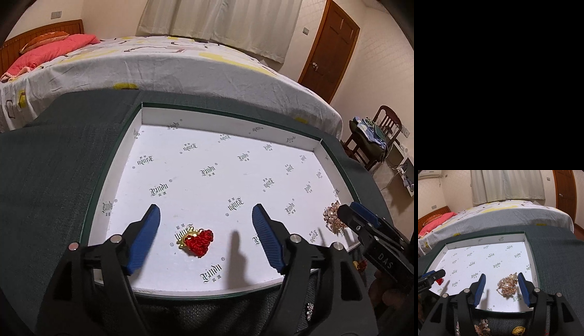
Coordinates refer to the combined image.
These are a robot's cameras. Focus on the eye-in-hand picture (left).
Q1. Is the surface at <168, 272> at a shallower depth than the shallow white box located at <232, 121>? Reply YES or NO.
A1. YES.

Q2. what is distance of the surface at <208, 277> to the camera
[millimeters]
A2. It's about 103 millimeters away.

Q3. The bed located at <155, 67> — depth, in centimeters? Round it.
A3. The bed located at <155, 67> sits about 35 centimeters away.

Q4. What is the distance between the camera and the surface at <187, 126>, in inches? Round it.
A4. Approximately 9 inches.

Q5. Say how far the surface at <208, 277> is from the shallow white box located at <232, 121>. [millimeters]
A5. Close to 198 millimeters.

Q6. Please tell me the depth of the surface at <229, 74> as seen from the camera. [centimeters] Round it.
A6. 38 centimeters or so.

